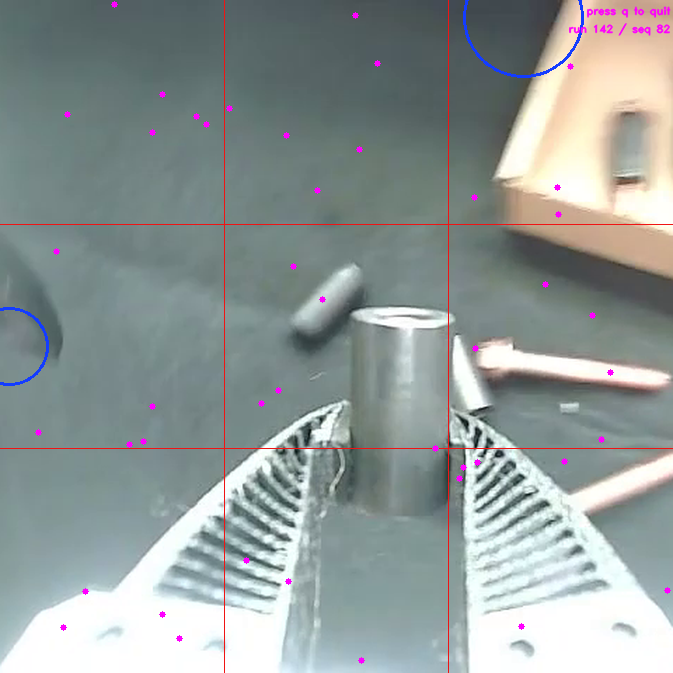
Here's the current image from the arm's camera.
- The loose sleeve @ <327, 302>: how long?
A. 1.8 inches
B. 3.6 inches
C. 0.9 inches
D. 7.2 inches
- A. 1.8 inches
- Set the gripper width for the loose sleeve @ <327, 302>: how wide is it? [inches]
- 0.8 inches
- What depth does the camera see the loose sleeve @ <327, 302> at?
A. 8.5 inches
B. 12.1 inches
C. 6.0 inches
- B. 12.1 inches
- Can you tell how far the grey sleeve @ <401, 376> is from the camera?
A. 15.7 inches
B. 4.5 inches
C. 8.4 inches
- B. 4.5 inches
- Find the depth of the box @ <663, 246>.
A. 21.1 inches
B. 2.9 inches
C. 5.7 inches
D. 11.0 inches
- D. 11.0 inches
